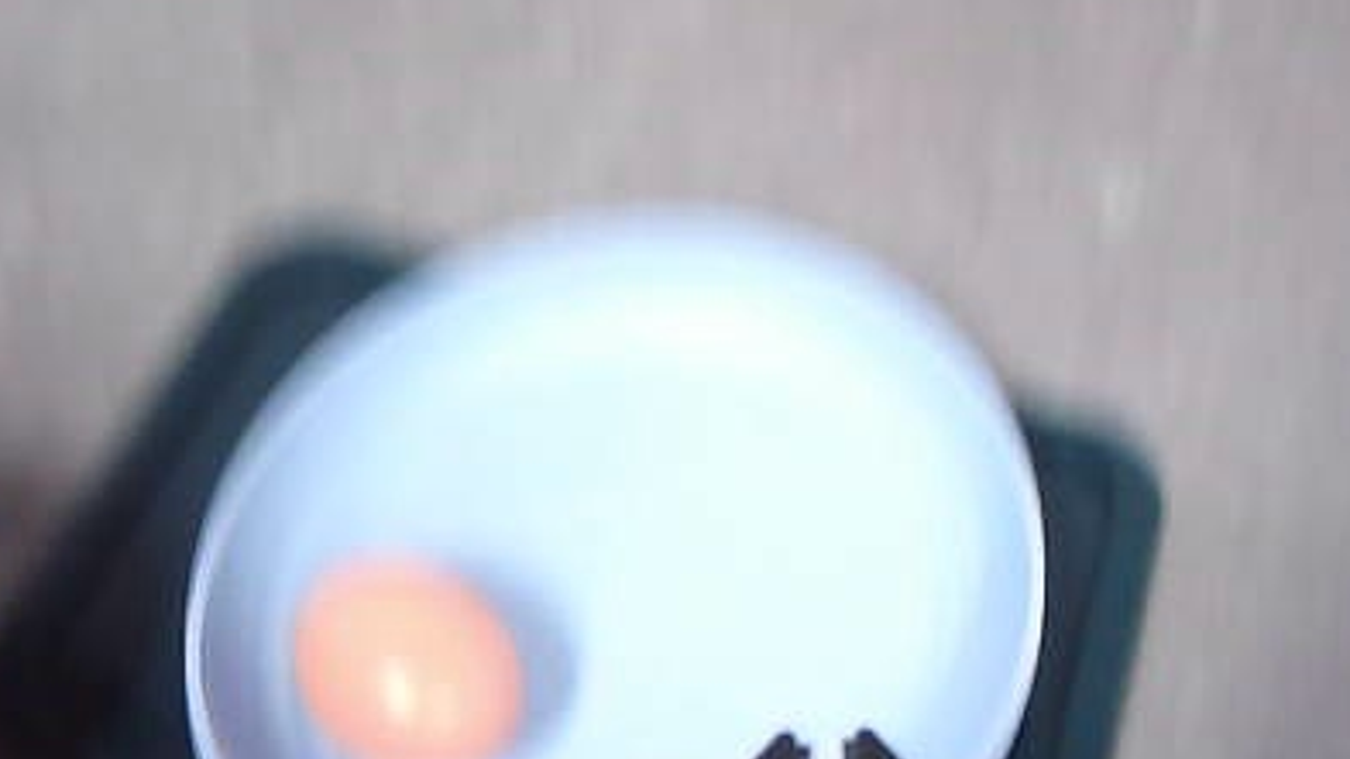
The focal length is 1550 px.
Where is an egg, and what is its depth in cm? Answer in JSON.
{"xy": [403, 657], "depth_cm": 34.0}
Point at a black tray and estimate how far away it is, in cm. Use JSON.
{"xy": [84, 681], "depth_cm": 38.1}
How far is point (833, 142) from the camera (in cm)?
48.9
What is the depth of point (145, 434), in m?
0.416
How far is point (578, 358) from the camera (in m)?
0.420
